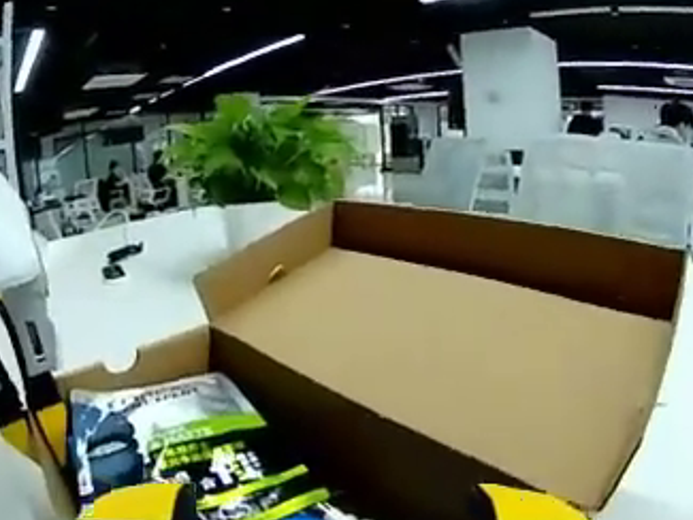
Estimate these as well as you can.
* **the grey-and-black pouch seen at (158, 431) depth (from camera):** 23.4 cm
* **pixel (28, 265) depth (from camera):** 18.1 cm
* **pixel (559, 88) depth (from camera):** 478.1 cm
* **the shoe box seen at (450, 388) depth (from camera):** 21.2 cm
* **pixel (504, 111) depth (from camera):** 487.3 cm
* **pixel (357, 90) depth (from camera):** 509.1 cm
